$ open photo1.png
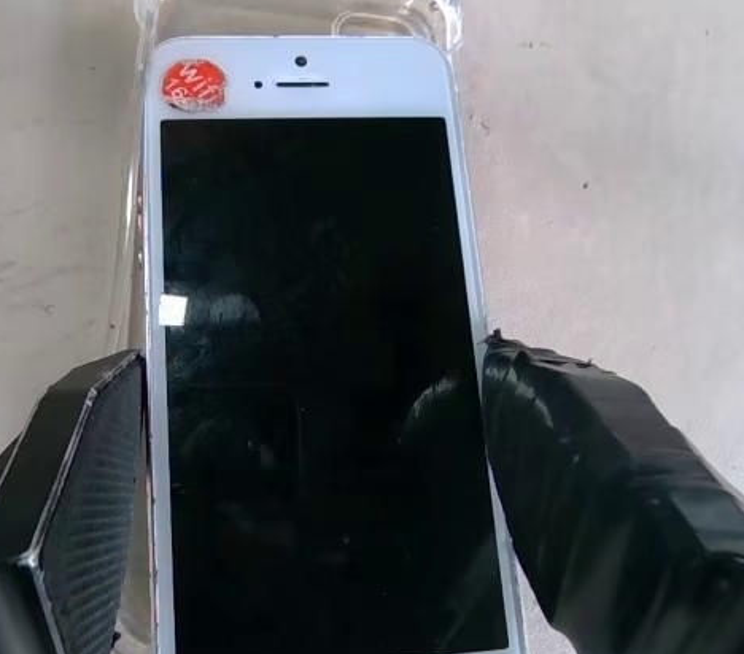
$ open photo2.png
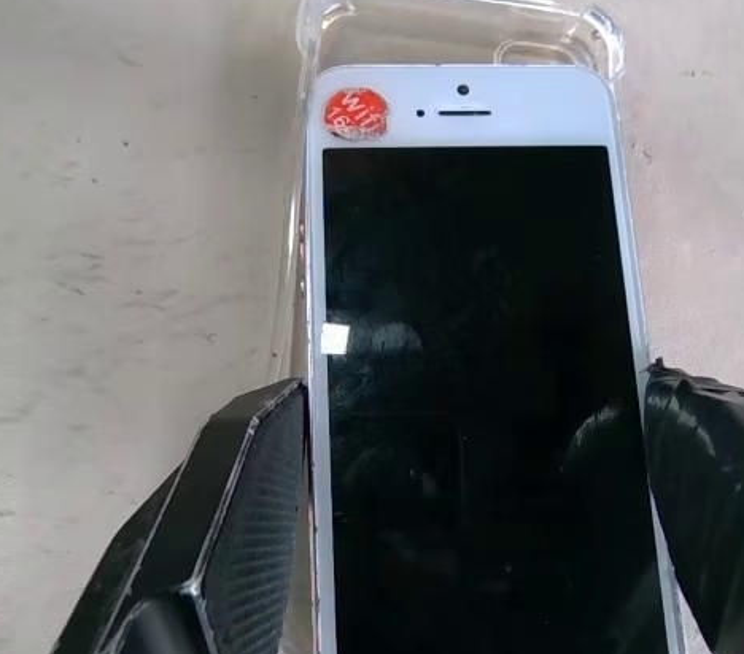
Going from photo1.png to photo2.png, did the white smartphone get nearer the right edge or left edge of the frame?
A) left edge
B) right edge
B

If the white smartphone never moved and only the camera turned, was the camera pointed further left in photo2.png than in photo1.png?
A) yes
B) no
A

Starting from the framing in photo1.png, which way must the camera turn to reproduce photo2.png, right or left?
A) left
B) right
A

